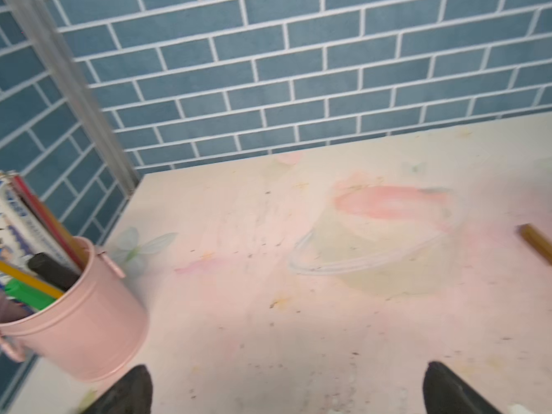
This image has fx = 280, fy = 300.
Estimate depth: pixel (542, 405). No need to be exact. Answer in a sentence.

The estimated depth of pixel (542, 405) from the camera is 0.22 meters.

Which one's nearer, the green marker near (28, 293) or the blue brick wall near (328, 51)? Answer in a sentence.

Looking at the green marker near (28, 293) and the blue brick wall near (328, 51), the camera sits closer to the green marker.

Can you tell how far pixel (184, 235) is from the camera? No need to be exact. Answer in a sentence.

Measured from the camera, pixel (184, 235) is 0.43 meters away.

